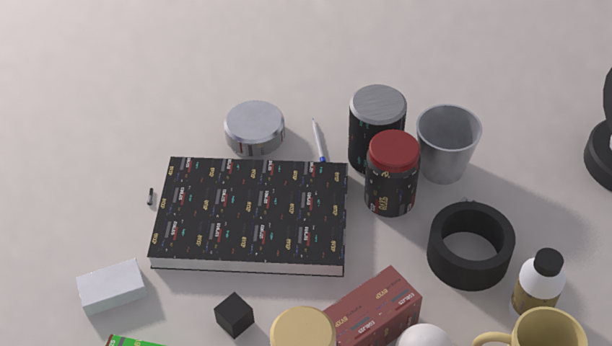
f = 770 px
What distance is the can at (372,119) from the camera at? Answer in a sentence.
Answer: The range from the camera to the can at (372,119) is 96.9cm.
Camera distance of the spot at pixel (182,180)? Tell me briefly.
Answer: The depth of the spot at pixel (182,180) is 101.9cm.
What's the camera's distance to the spot at pixel (107,345)? Answer in a sentence.
Answer: The spot at pixel (107,345) lies at roughly 86.1cm from the camera.
Give the depth of the spot at pixel (162,261) relative to the camera. Answer in a sentence.
Answer: In camera coordinates, the spot at pixel (162,261) has a depth of 94.9cm.
Which is farther out, the box at (375,311) or the spot at pixel (390,80)? Answer in a sentence.
Answer: Comparing how far the box at (375,311) and the spot at pixel (390,80) are from the camera, the farther is the spot at pixel (390,80).
If I'm looking through this camera, how far away is the spot at pixel (257,220)? Answer in a sentence.
Answer: In camera coordinates, the spot at pixel (257,220) has a depth of 97.4cm.
Determine whether the spot at pixel (507,253) or the spot at pixel (283,82) is closer to the camera. Answer in a sentence.
Answer: The spot at pixel (507,253) and the spot at pixel (283,82) differ in depth, and the closer of them is the spot at pixel (507,253).
